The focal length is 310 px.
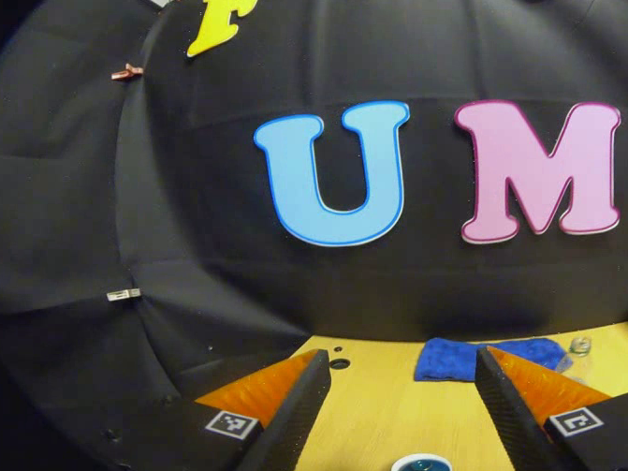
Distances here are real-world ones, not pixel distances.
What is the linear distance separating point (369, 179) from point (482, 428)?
1.891 feet

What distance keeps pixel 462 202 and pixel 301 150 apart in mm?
350

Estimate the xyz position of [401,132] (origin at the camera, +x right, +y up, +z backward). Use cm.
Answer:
(16.1, 22.4, -51.5)

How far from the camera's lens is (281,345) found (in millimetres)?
832

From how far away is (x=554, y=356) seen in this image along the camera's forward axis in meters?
0.410

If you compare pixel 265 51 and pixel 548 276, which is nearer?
pixel 548 276

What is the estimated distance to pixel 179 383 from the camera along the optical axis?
2.342ft

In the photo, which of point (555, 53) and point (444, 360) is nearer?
point (555, 53)

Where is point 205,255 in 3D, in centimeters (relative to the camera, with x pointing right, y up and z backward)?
(-31.5, -6.6, -81.3)

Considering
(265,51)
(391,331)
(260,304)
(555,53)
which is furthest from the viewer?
(260,304)

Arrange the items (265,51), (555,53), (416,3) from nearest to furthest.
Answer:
(555,53) < (416,3) < (265,51)

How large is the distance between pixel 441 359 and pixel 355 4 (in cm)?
93.0

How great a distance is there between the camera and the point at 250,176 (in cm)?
67.0

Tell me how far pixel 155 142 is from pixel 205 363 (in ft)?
2.396

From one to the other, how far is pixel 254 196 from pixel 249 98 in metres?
0.259

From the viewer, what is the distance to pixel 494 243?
0.518 meters

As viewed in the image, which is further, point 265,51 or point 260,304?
point 260,304

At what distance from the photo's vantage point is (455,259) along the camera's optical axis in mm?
564

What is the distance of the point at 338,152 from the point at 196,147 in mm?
398

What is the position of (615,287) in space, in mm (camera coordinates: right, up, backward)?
(688, -167, -416)

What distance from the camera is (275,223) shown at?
2.260 feet

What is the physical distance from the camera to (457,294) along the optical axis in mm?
589

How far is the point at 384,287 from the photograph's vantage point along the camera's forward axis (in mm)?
656
